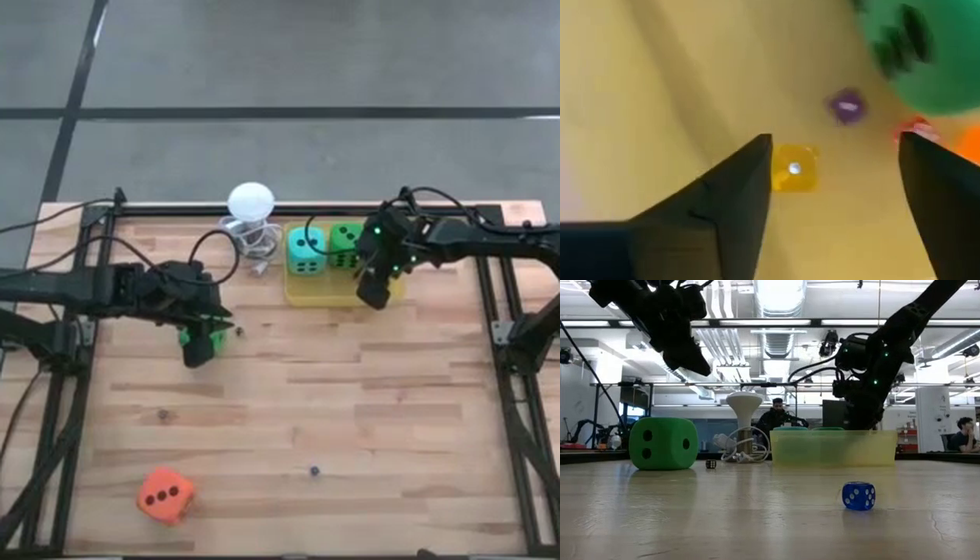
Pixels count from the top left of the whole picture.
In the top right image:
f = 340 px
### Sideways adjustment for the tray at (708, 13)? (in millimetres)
Probably 60 millimetres left.

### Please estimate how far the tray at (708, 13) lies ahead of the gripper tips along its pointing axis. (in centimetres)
Roughly 7.1 centimetres.

